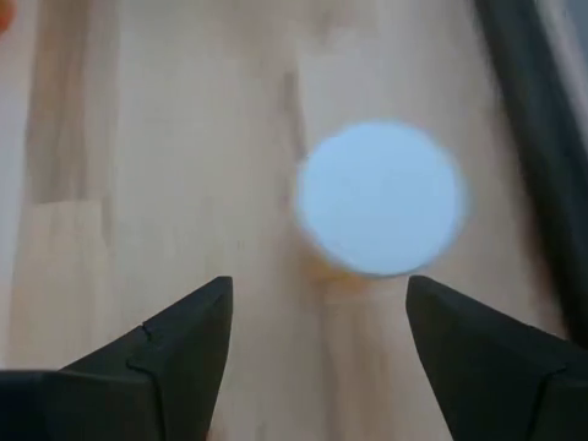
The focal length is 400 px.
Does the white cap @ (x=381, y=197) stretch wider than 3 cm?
Yes.

